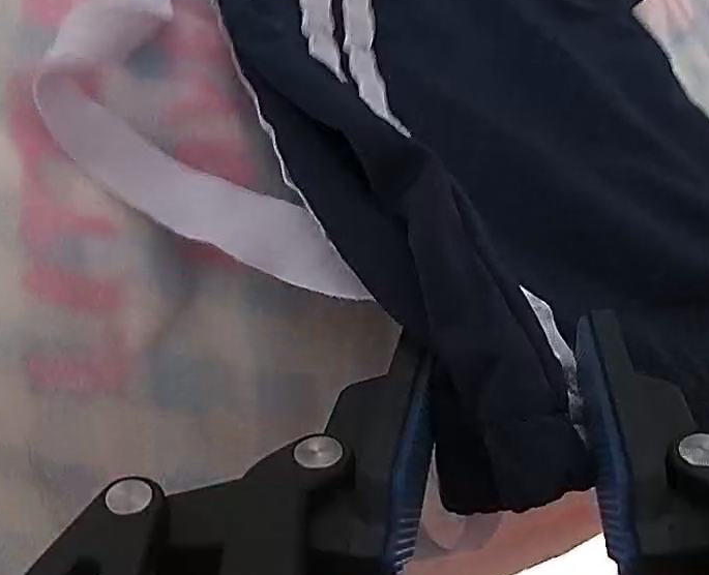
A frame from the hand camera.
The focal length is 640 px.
is the camera less than 3.3 cm away from the spot at pixel column 616, row 501
=> no
the spot at pixel column 318, row 145 vs the spot at pixel column 424, row 54, which is further away
=> the spot at pixel column 424, row 54
Measure the spot at pixel column 616, row 501 to the spot at pixel column 318, row 145, straight line.
=> 9.7 cm
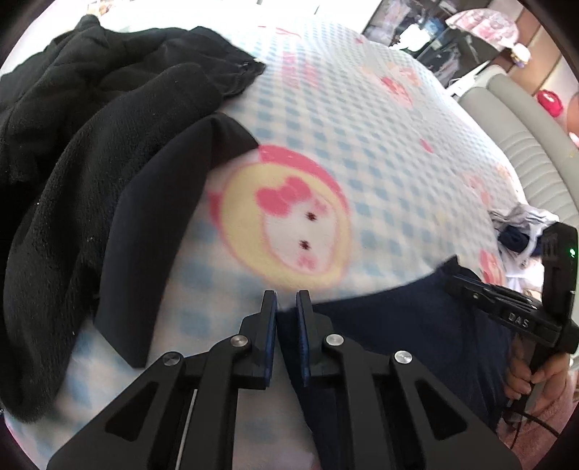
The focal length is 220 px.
is the camera less than 30 cm away from the spot at pixel column 317, row 237
=> yes
the spot at pixel column 316, row 249 vs the spot at pixel column 193, row 125, which is further away
=> the spot at pixel column 316, row 249
Measure the spot at pixel column 402, row 244 to the spot at pixel column 316, row 249, straight line.
=> 9.5 cm
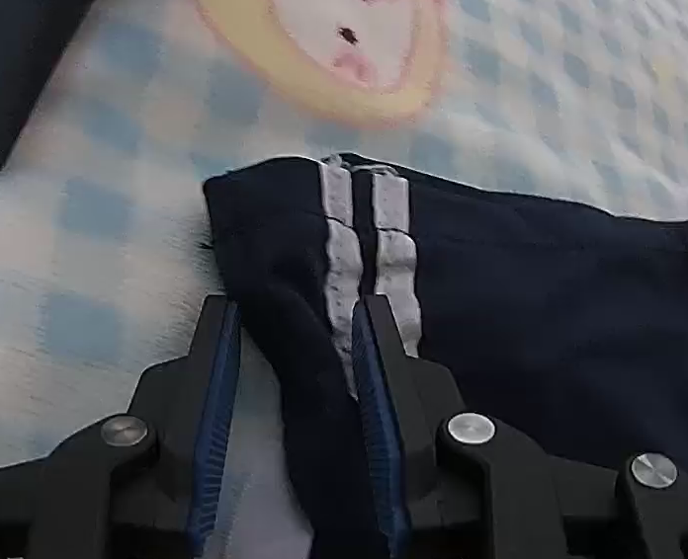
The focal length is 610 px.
is the camera less than 4.7 cm away from the spot at pixel column 61, row 254
=> no
the spot at pixel column 421, row 242 vs the spot at pixel column 465, row 31, which is further away
=> the spot at pixel column 465, row 31
Measure the spot at pixel column 33, row 205 to the spot at pixel column 421, row 242, straight line.
=> 8.7 cm
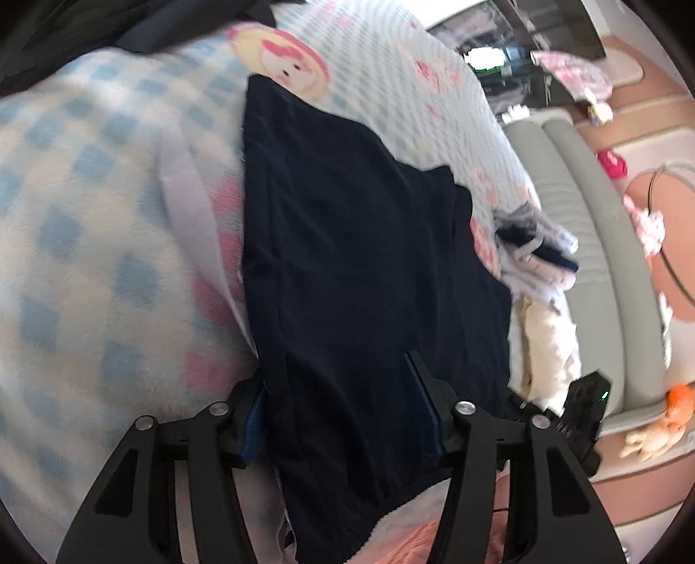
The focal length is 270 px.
is the camera less than 20 cm away from the spot at pixel column 272, row 409
=> yes
the spot at pixel column 358, row 341 vs the spot at pixel column 306, row 79, which is further away
=> the spot at pixel column 306, row 79
Measure the spot at pixel column 358, row 341 to the spot at pixel column 133, row 293, straight line.
=> 10.8 cm
